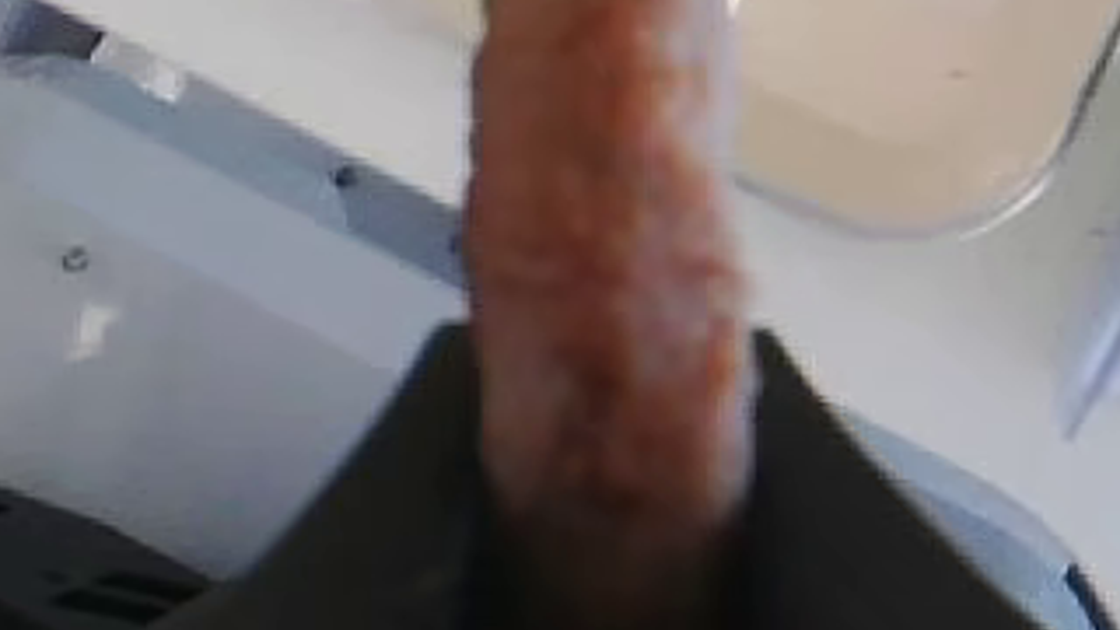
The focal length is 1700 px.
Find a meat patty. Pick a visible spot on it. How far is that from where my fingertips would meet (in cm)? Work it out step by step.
Where the fingertips would meet: pixel (599, 439), depth ≈ 12.2 cm
Meat patty: pixel (603, 176), depth ≈ 9.1 cm
Ahead = object depth - fingertip depth = 9.1 - 12.2 = -3.1 cm
Right of the fingertips ≈ 0.0 cm
Down from the fingertips ≈ -2.0 cm
Distance = √(ahead² + right² + down²) = √((-3.1)² + 0.0² + (-2.0)²) = 3.7 cm
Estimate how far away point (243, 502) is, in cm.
60.0
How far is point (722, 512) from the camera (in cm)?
9.2
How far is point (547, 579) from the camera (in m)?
0.091
